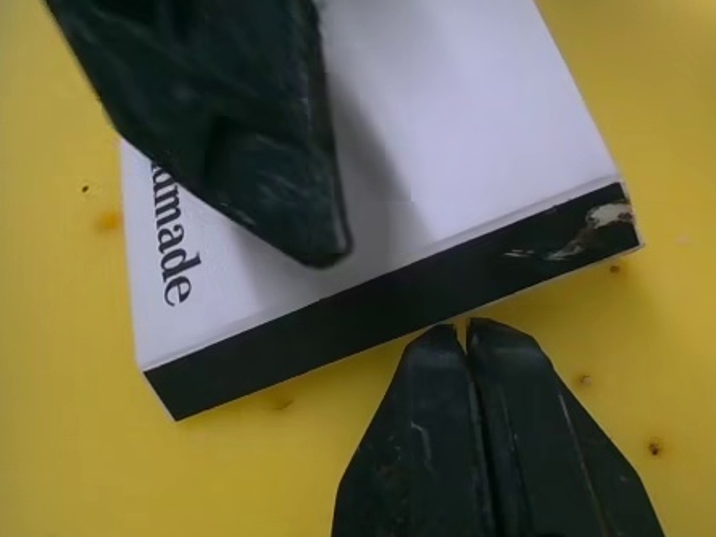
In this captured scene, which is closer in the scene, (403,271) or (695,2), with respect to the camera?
(403,271)

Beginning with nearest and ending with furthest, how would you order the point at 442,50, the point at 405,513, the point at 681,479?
the point at 405,513 < the point at 681,479 < the point at 442,50

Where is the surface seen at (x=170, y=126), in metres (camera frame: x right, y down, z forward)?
(-0.024, -0.018, 0.082)

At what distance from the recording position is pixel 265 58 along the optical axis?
0.078m

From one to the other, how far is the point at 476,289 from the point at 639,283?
0.099 feet

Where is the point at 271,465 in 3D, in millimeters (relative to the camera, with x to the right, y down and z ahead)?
(-14, 32, 105)

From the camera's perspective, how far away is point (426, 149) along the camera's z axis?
0.343ft

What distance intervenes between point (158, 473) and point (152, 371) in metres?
0.018

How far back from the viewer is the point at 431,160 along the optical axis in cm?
10.4

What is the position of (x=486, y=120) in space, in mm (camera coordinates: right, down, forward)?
(21, -24, 104)

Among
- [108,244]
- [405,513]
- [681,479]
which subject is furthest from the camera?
[108,244]

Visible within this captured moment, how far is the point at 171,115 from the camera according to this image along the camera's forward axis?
8.1 centimetres

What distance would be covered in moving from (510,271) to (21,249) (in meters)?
0.104

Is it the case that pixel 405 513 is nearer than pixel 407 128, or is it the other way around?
pixel 405 513

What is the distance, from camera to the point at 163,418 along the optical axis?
0.113 m

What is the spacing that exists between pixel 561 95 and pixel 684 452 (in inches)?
2.32

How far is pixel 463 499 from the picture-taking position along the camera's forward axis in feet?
0.201

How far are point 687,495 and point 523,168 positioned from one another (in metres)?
0.055

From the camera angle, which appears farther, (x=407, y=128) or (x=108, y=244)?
(x=108, y=244)

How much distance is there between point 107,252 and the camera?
135 millimetres

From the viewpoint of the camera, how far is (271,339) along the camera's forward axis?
0.102 m

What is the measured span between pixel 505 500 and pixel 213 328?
0.057 m

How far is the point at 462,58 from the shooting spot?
112 millimetres
